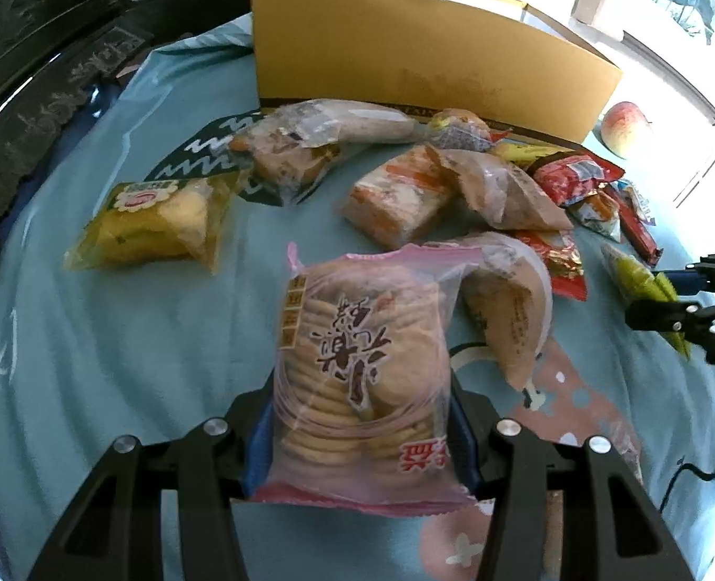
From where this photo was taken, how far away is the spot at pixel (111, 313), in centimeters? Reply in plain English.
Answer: The image puts the spot at pixel (111, 313) at a depth of 15.5 centimeters.
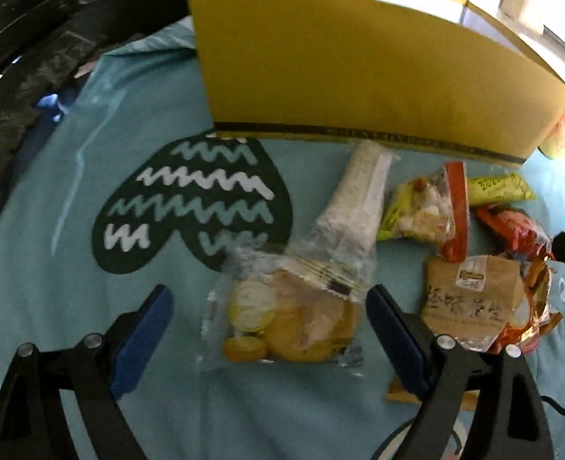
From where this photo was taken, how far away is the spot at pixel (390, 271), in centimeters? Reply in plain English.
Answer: The image puts the spot at pixel (390, 271) at a depth of 15.7 centimeters.
